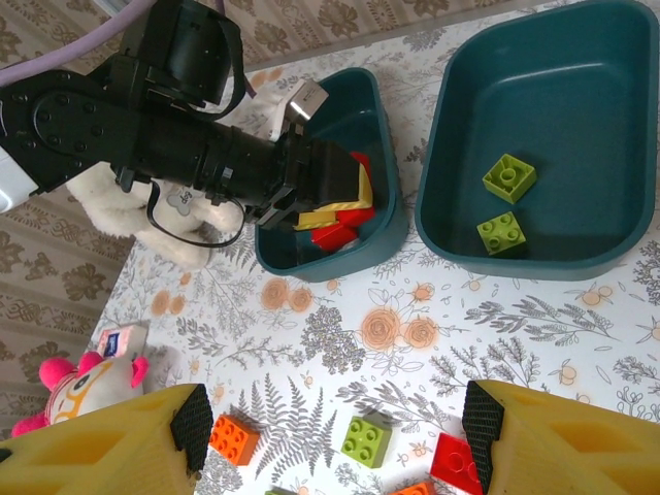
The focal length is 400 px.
In the camera image, which one lacks the other on its left side: the red lego at (454, 461) or the orange lego at (233, 438)?
(A) the red lego
(B) the orange lego
=> (B) the orange lego
Compared with the right side of the image, does the left side show less or more of the red lego at (454, 461)?
(A) more
(B) less
=> (B) less
Is the orange lego at (233, 438) the wrong answer to 'which is more to the right in this image, the orange lego at (233, 438) or the green lego at (367, 438)?'
(A) no
(B) yes
=> (B) yes
